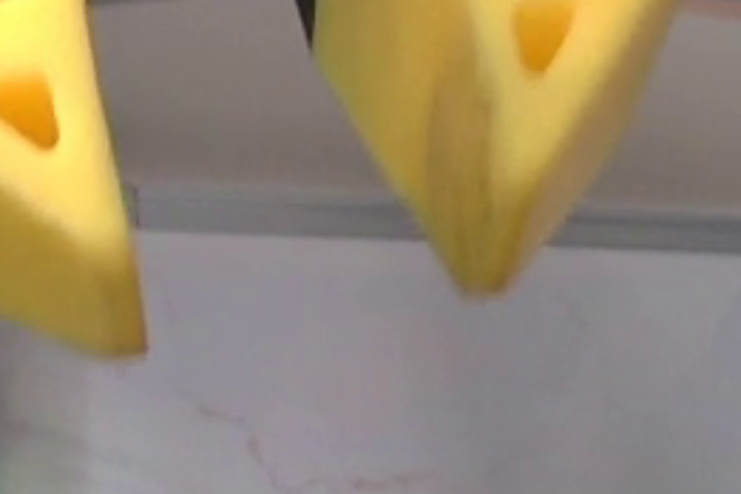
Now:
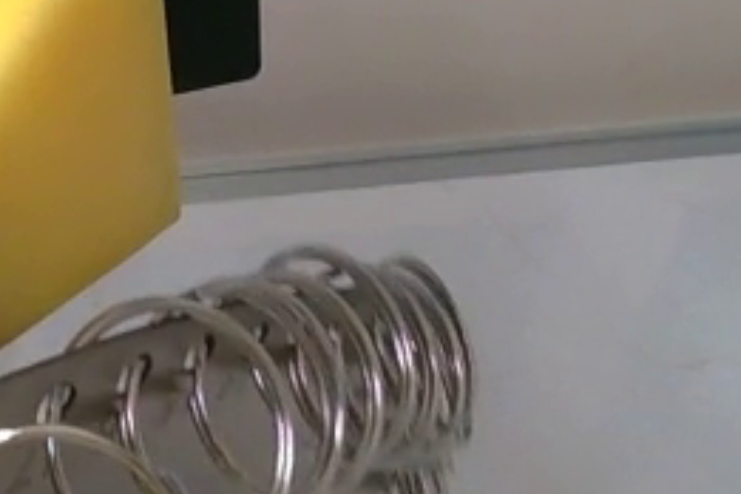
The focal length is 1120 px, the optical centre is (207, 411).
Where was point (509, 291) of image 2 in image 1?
[558, 363]
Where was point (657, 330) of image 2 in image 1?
[693, 423]
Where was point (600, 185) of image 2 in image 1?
[659, 271]
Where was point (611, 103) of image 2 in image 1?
[682, 186]
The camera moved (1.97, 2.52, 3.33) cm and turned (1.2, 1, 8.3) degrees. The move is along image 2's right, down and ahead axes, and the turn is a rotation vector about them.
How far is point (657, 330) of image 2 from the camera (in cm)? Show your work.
In image 1: (693, 423)
Lens distortion: small
With the camera's turn undone = (693, 423) rotated by (-1.2, -1, -8.3) degrees = (668, 378)
Shift in y = 378 − 330 = 48 px
Pixels from centre = 378 − 411 = -33 px
Depth = (focal length × move down − pixels from centre × move ahead) ÷ shift = (1120 × 2.52 − (-33) × 3.33) ÷ 48 = (2822.4 − (-109.89)) ÷ 48 = 2932.29 ÷ 48 = 61.1 cm
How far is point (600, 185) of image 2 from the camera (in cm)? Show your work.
In image 1: (659, 271)
Lens distortion: small
With the camera's turn undone = (659, 271) rotated by (-1.2, -1, -8.3) degrees = (612, 234)
Shift in y = 234 − 185 = 49 px
Pixels from centre = 234 − 411 = -177 px
Depth = (focal length × move down − pixels from centre × move ahead) ÷ shift = (1120 × 2.52 − (-177) × 3.33) ÷ 49 = (2822.4 − (-589.41)) ÷ 49 = 3411.81 ÷ 49 = 69.6 cm
